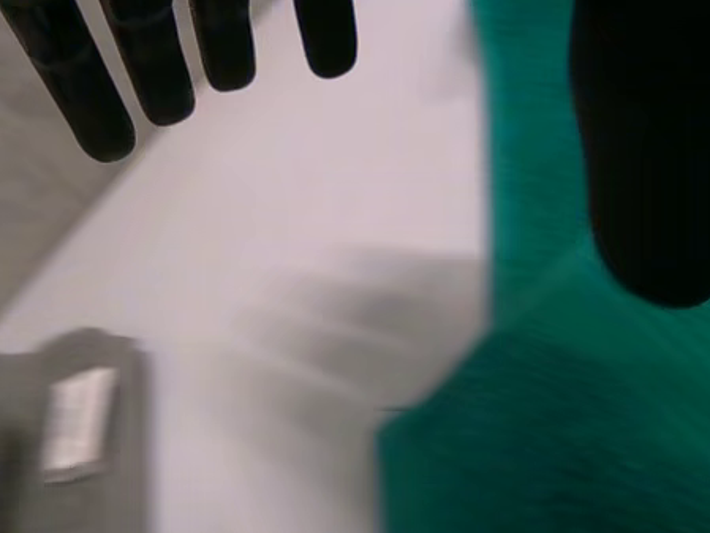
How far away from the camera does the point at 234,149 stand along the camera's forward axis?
1.472ft

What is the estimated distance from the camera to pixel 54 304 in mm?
477

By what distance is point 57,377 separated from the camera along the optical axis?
0.301m

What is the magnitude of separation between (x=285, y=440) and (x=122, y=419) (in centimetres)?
8.3

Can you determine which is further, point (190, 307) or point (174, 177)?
point (174, 177)

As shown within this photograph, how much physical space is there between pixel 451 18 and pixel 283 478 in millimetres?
283

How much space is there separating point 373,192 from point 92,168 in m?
0.401

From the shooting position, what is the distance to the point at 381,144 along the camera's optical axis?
321mm

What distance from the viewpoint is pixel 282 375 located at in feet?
0.822

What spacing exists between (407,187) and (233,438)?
0.431ft

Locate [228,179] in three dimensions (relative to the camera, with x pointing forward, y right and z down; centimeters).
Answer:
(41.7, -8.6, -5.9)

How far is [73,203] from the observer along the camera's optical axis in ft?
1.909

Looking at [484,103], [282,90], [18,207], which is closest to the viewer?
[484,103]

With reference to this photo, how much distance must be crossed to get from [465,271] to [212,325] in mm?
139

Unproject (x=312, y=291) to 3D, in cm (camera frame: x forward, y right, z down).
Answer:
(27.5, -1.9, 1.1)

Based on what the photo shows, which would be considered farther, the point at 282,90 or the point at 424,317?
the point at 282,90

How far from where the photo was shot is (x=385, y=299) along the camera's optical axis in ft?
0.798

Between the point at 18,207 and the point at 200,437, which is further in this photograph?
the point at 18,207

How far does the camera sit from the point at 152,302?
0.363 m

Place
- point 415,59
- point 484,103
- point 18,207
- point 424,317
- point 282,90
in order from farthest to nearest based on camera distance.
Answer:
point 18,207 > point 282,90 > point 415,59 > point 484,103 > point 424,317

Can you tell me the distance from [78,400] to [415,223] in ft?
0.540

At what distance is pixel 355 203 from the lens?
11.82 inches

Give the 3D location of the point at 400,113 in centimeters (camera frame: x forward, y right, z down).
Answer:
(33.2, 2.4, -8.3)
